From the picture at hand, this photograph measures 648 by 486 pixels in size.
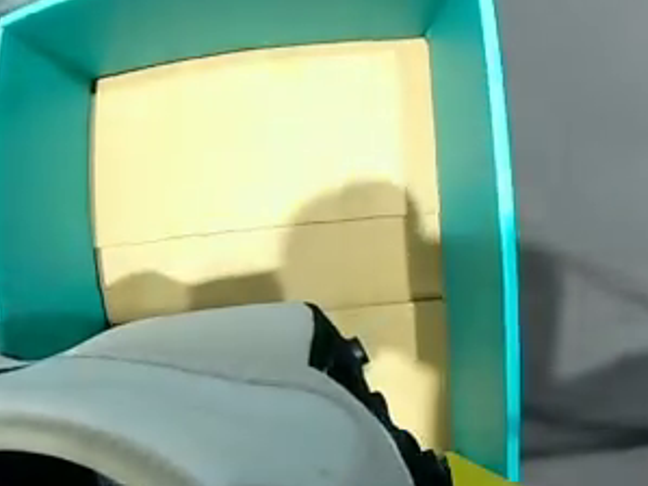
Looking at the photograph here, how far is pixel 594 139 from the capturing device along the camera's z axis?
33.9 cm

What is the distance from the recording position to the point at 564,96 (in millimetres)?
339

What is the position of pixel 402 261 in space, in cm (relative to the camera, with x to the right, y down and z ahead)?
(5.9, 1.4, 34.6)

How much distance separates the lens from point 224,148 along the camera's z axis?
349 millimetres

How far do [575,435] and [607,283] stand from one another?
0.146 metres

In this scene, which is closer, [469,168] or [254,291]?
[469,168]

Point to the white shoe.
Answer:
[228, 445]

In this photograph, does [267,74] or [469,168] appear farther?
[267,74]

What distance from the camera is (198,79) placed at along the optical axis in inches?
13.75

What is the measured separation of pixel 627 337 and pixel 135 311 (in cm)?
43.1

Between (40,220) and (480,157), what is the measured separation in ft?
0.943

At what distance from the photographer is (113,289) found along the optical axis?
35.5cm

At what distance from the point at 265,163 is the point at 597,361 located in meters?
0.329

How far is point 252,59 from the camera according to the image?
0.347m

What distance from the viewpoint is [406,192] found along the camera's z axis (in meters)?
0.344

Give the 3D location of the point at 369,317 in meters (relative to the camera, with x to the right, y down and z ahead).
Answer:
(0.034, 0.057, 0.349)

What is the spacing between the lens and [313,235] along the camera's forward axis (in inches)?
13.76

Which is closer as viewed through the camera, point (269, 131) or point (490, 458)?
point (490, 458)
